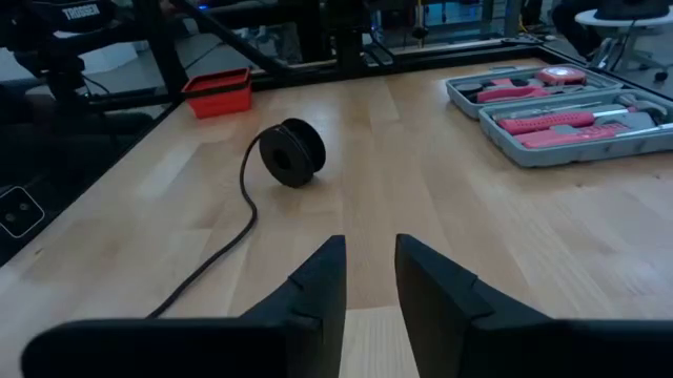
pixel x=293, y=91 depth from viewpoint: 672 millimeters.
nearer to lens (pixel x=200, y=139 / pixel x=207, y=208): Pixel x=207, y=208.
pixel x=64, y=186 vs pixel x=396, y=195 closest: Pixel x=396, y=195.
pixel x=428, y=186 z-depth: 352 millimeters.
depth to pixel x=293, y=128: 361 millimeters.
